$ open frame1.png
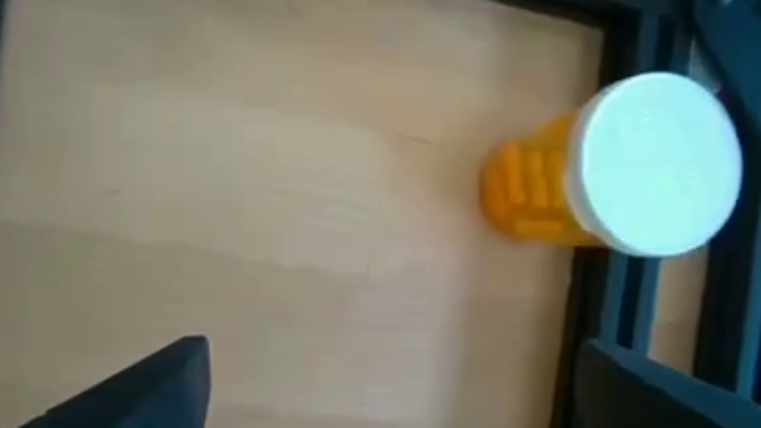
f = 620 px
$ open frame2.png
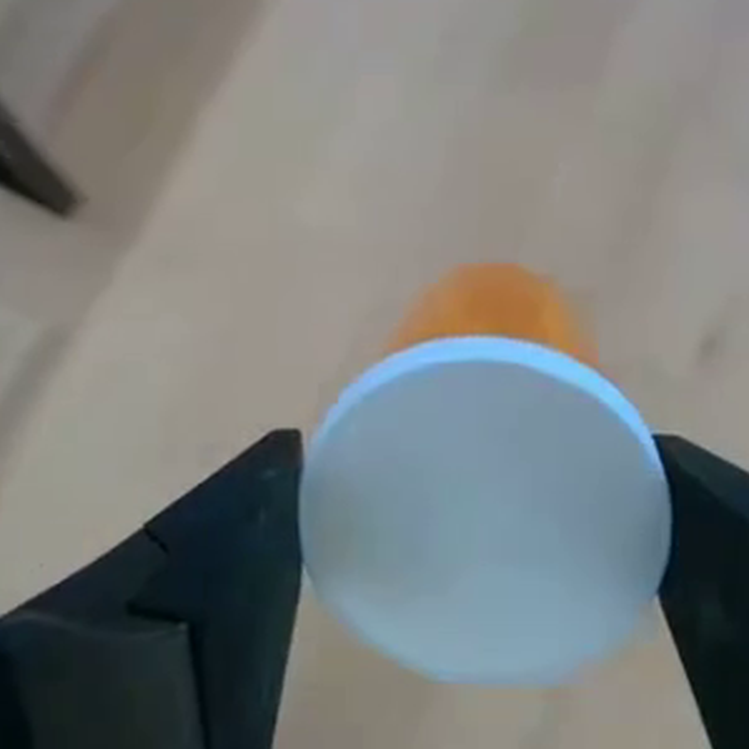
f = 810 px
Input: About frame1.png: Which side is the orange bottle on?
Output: right
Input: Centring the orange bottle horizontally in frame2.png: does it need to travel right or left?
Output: left
